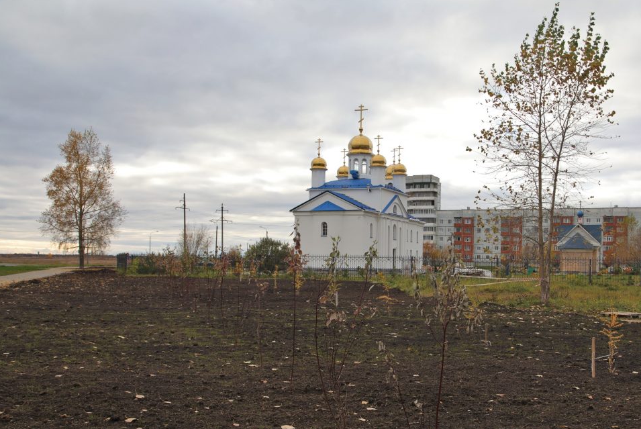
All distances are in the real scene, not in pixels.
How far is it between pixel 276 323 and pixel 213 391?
17.6ft

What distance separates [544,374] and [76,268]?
31.2 metres

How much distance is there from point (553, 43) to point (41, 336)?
47.6ft

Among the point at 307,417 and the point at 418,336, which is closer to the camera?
the point at 307,417

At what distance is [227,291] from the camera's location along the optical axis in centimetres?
2016

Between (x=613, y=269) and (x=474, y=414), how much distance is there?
35788 millimetres

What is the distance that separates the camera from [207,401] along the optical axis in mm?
5512

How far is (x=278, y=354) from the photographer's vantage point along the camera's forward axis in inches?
314

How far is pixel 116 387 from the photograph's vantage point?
580 centimetres

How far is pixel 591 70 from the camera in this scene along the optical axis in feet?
52.1

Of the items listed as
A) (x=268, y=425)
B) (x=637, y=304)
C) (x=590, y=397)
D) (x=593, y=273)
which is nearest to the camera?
(x=268, y=425)

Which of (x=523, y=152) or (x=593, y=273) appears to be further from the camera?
(x=593, y=273)

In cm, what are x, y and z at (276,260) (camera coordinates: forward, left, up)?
(3266, 246, -262)

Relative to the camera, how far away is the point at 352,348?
8501 millimetres

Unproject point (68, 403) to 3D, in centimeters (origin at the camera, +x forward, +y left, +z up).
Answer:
(523, 227, -171)

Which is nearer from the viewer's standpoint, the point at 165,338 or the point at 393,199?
the point at 165,338

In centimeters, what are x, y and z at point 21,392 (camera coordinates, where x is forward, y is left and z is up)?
(554, 287, -170)

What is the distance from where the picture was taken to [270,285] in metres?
23.7

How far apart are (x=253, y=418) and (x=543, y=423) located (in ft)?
8.35

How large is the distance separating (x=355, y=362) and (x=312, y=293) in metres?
12.0

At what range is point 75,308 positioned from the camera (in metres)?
13.4

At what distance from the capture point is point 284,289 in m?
21.7

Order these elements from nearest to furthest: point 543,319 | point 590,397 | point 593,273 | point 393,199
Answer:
point 590,397 < point 543,319 < point 593,273 < point 393,199
